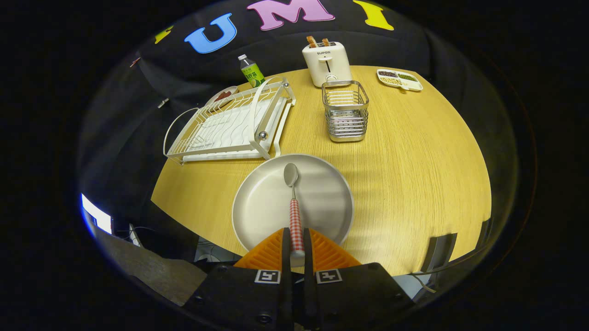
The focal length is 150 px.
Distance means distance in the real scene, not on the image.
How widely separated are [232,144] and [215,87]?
0.744 metres

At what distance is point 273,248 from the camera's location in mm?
104

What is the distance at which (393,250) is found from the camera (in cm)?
15.2

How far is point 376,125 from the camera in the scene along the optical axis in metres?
0.272

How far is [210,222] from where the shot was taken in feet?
0.924

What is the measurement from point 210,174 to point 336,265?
0.384 m

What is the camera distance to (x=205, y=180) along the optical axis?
0.353 meters

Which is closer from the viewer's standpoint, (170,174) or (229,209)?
(229,209)

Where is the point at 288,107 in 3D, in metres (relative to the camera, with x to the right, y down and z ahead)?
(-0.024, -0.191, 0.358)

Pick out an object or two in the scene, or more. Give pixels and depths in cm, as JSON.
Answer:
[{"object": "round grey plate", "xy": [267, 202], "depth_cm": 25.4}, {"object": "metal spoon", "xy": [294, 207], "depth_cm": 17.8}]

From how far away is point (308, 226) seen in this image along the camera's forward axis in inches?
8.31

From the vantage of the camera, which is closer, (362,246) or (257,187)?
(362,246)

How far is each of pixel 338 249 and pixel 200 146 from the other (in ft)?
1.719

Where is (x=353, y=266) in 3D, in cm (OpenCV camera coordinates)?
(3.2, 6.3, 6.6)

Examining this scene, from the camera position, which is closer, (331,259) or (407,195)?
(331,259)

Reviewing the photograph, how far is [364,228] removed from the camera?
18.7 cm

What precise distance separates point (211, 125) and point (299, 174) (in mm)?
451

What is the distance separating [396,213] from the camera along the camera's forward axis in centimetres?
17.9
